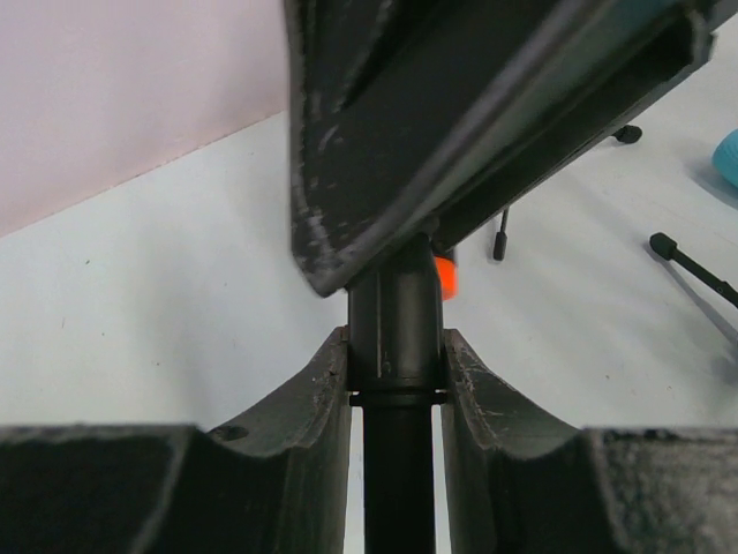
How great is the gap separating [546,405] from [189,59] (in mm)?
501

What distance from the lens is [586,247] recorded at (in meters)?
0.386

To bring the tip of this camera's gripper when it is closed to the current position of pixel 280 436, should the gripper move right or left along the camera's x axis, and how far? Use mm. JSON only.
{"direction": "left", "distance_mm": 23}

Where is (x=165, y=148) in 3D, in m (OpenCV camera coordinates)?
(-0.237, -0.151, 0.599)

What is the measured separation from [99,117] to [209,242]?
0.202 meters

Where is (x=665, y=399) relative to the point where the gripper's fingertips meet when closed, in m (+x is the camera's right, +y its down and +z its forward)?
(0.180, 0.059, 0.153)

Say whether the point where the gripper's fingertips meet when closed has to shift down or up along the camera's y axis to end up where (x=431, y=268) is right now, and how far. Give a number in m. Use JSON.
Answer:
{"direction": "up", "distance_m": 0.021}

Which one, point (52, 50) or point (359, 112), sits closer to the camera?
point (359, 112)

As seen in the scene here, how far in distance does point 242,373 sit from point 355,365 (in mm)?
289

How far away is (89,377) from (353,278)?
1.303 ft

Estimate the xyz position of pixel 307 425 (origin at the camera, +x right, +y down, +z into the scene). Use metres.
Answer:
(-0.010, 0.023, 0.079)

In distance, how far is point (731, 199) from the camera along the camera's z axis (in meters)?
0.384

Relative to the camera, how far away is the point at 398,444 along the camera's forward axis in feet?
0.370

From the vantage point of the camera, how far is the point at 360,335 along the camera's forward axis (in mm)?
119

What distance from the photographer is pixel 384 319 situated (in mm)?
117

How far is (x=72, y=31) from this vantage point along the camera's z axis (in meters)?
0.491

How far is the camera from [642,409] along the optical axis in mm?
301

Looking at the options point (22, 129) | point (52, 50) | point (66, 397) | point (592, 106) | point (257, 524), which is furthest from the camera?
point (22, 129)

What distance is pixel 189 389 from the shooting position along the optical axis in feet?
1.271

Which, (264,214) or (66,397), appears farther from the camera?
(264,214)

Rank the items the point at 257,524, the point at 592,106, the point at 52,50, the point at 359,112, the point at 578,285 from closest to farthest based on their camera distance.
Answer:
the point at 257,524 < the point at 359,112 < the point at 592,106 < the point at 578,285 < the point at 52,50

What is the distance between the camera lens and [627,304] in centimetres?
34.9

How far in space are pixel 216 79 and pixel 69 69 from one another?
14.0cm

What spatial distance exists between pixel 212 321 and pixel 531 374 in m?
0.260

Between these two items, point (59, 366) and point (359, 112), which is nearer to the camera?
point (359, 112)

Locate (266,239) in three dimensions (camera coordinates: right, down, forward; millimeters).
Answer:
(-94, -35, 473)

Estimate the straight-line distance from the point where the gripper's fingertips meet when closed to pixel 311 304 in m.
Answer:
0.270
